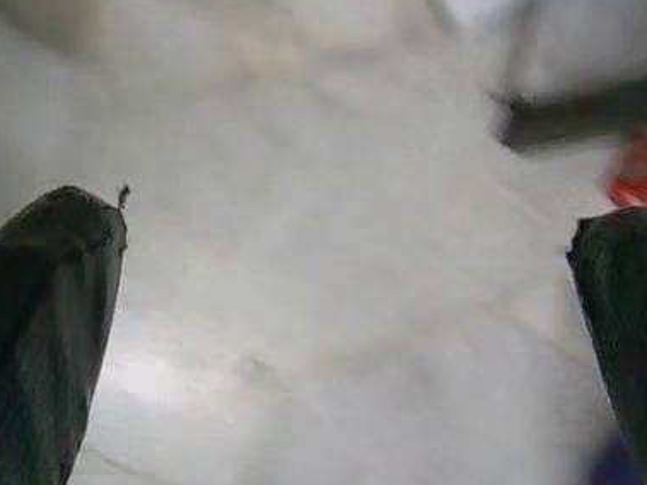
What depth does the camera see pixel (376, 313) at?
703 millimeters
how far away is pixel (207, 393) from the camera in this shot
624 millimeters
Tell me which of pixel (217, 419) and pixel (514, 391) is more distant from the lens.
pixel (514, 391)
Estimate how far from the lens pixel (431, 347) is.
734 millimeters
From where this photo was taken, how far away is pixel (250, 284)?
651 millimeters
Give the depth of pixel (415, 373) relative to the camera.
728 millimeters
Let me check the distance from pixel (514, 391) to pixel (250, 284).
332 millimeters
